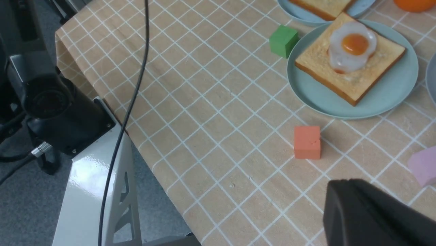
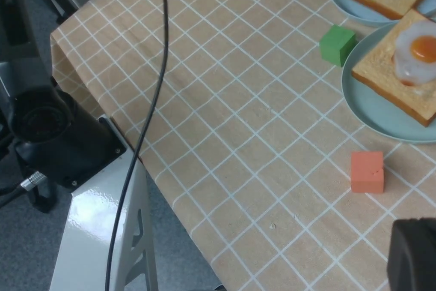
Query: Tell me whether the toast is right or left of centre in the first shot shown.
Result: right
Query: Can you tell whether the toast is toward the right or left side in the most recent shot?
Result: right
